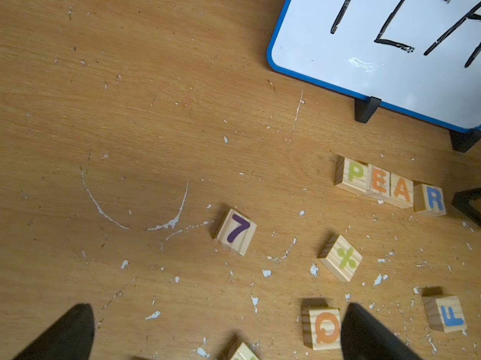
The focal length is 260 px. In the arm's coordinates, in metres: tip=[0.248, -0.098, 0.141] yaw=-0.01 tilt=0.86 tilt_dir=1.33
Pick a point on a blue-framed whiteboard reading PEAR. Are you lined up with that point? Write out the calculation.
Blue-framed whiteboard reading PEAR: at (431, 25)
Where the gripper would land, going straight down: (167, 290)
Error right in the picture ≈ 0.248 m
Error up in the picture ≈ 0.234 m
Picture right, in the arm's axes = (cos(yaw), sin(yaw)) = (cos(-0.01), sin(-0.01)) = (1.000, -0.010)
Picture up, in the arm's axes = (-sin(yaw), cos(yaw)) = (0.010, 1.000)
Move = error right × picture right + error up × picture up = 0.248 × (1.000, -0.010) + 0.234 × (0.010, 1.000) = (0.250, 0.232) m
Target = tip + move = (0.248, -0.098) + (0.250, 0.232) = (0.498, 0.134) m
Length of the move = √(0.250² + 0.232²) = 0.341 m
Lined up (within 0.02 m)? 0.341 ≥ 0.02, so no
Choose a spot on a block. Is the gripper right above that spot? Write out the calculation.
Block: at (339, 256)
Where the gripper would land, going straight down: (167, 290)
Error right in the picture ≈ 0.164 m
Error up in the picture ≈ 0.026 m
Picture right, in the arm's axes = (cos(yaw), sin(yaw)) = (cos(-0.01), sin(-0.01)) = (1.000, -0.010)
Picture up, in the arm's axes = (-sin(yaw), cos(yaw)) = (0.010, 1.000)
Move = error right × picture right + error up × picture up = 0.164 × (1.000, -0.010) + 0.026 × (0.010, 1.000) = (0.164, 0.024) m
Target = tip + move = (0.248, -0.098) + (0.164, 0.024) = (0.412, -0.074) m
Length of the move = √(0.164² + 0.024²) = 0.166 m
Lined up (within 0.02 m)? 0.166 ≥ 0.02, so no
